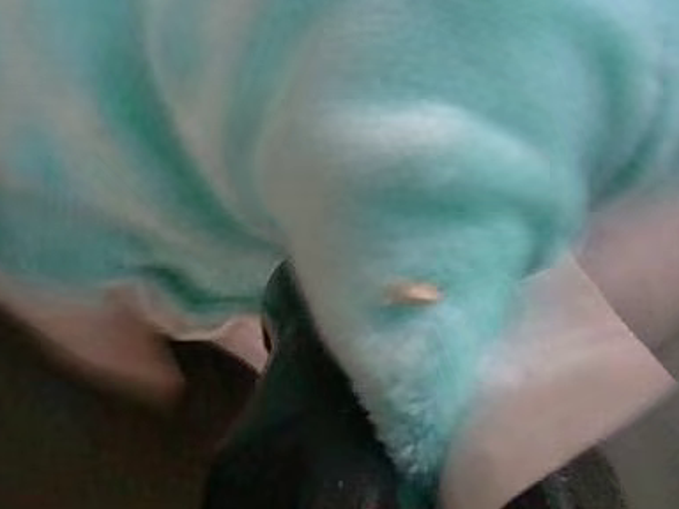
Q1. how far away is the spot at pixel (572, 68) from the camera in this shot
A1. about 7.1 cm

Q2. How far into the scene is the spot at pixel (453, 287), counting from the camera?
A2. about 6.3 cm

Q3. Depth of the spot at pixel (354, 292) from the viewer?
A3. about 6.2 cm

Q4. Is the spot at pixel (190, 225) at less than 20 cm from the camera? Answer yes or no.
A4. yes

